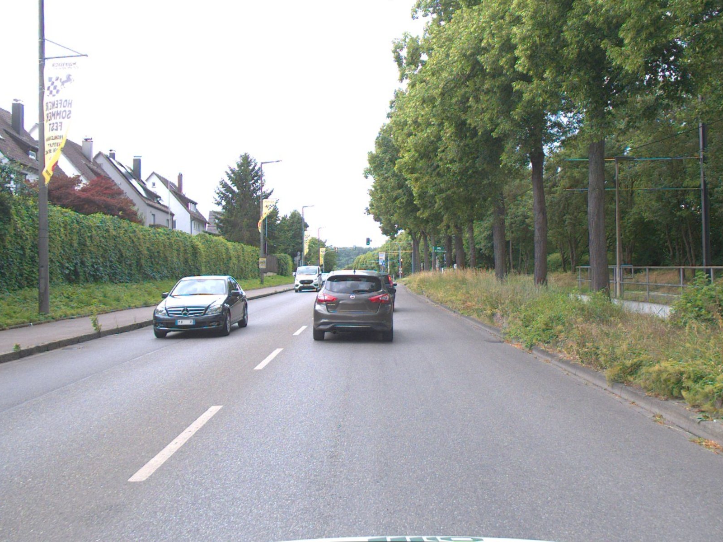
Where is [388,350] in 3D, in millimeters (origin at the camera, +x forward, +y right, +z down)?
(14305, 531, 1482)

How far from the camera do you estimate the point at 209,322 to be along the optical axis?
59.3ft

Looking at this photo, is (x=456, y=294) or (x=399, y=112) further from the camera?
(x=399, y=112)

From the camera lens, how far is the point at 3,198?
76.4 ft

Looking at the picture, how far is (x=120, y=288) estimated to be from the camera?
32789 mm

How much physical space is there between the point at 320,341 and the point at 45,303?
34.0ft

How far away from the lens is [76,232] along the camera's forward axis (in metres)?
29.1

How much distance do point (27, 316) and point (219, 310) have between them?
20.9 ft

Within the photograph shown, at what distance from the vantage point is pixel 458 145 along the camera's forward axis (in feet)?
82.1

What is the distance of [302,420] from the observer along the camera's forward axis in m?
7.58

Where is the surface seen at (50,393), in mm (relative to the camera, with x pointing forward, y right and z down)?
(10009, -4194, 1571)

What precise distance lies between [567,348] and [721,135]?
30.7m

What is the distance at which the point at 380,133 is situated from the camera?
43.7m

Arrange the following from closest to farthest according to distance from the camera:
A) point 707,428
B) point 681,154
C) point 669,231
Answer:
point 707,428, point 681,154, point 669,231

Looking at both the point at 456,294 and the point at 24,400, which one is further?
the point at 456,294

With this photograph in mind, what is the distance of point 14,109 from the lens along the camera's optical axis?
53688 millimetres

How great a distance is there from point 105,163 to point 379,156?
125 ft

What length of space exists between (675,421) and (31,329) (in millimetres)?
17263

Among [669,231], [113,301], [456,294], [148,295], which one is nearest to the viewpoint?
[113,301]

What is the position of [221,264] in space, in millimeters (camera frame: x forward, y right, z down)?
(56211, -10712, -465)

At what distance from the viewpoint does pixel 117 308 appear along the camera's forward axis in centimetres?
2743

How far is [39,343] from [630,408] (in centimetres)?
1241

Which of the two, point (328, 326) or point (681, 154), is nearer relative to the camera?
point (328, 326)
